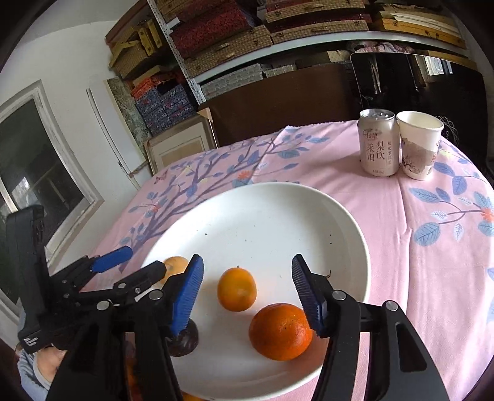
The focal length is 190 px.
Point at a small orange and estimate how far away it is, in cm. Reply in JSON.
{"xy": [237, 289], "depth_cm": 14.8}
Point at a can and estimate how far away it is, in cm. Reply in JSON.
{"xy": [377, 143], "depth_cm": 19.8}
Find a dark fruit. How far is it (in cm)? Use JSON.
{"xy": [185, 338], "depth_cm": 13.3}
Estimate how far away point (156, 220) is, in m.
0.374
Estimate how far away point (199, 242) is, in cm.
26.0
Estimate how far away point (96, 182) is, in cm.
100.8
